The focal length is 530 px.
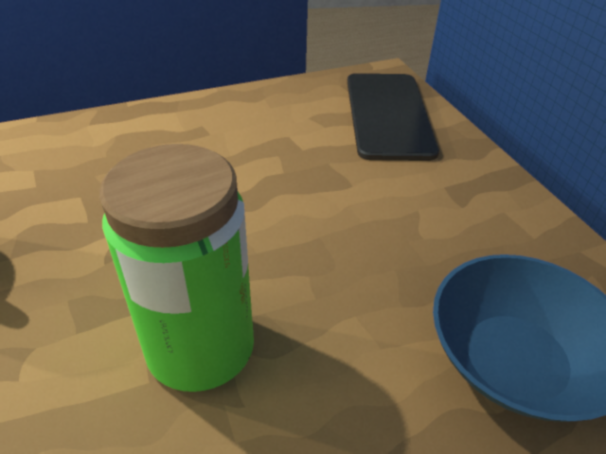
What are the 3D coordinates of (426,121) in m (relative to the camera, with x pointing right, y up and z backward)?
(0.121, 0.103, -0.520)

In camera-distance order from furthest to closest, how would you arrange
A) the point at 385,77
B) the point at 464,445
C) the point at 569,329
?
the point at 385,77
the point at 569,329
the point at 464,445

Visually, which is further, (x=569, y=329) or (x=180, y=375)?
(x=569, y=329)

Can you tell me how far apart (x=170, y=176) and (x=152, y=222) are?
0.103 feet

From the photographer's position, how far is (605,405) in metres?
0.280

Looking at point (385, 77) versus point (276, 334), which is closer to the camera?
point (276, 334)

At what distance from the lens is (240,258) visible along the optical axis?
0.858 ft

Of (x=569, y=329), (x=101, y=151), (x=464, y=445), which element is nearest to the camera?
(x=464, y=445)

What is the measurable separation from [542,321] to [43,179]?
407mm

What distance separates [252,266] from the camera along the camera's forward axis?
1.268 feet

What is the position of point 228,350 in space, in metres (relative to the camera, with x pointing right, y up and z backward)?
(-0.041, -0.068, -0.293)

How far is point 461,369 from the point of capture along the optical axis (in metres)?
0.288

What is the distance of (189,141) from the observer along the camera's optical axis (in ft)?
1.644

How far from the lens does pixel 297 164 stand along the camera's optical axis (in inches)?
18.84

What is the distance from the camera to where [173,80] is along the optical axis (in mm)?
896

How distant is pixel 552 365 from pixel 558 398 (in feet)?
0.077

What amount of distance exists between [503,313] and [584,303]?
49 mm

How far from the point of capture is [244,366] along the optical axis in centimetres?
32.6

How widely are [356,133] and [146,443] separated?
1.072 ft

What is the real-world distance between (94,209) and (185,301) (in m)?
0.215

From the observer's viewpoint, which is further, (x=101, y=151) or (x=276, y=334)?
(x=101, y=151)

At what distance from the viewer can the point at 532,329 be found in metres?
0.346

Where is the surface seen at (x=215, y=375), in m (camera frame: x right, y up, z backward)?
(-0.049, -0.084, -0.300)
